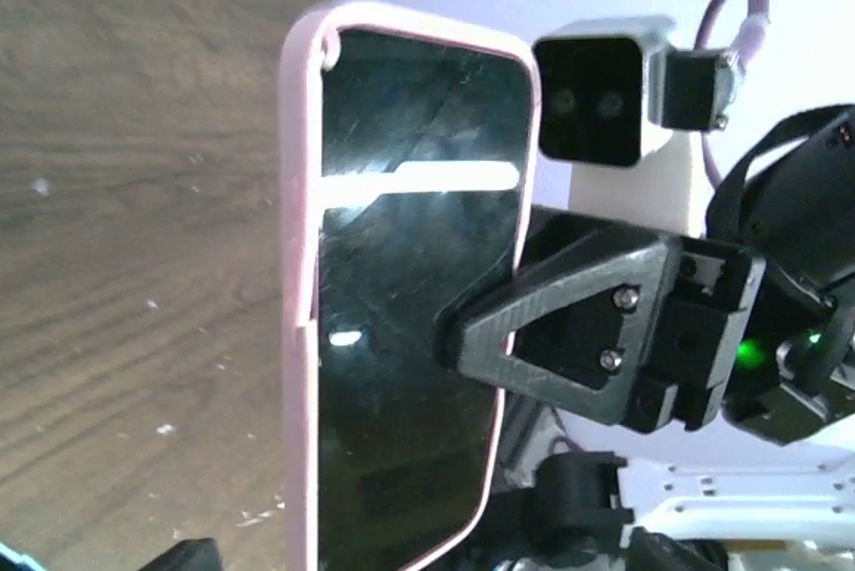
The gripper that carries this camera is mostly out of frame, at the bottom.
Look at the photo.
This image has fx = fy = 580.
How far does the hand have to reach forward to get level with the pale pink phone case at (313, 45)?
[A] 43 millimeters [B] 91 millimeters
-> [A]
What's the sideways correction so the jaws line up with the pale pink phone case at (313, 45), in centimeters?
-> left 1.9 centimeters
